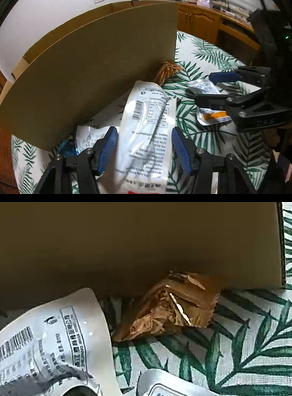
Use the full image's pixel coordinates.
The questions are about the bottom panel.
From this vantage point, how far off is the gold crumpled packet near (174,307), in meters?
Approx. 0.150 meters.

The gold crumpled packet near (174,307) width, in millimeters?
Approx. 28 millimeters.

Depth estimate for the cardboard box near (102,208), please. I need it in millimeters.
Approx. 146 millimeters.

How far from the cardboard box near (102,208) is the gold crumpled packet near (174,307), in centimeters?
Approx. 5.8 centimeters.

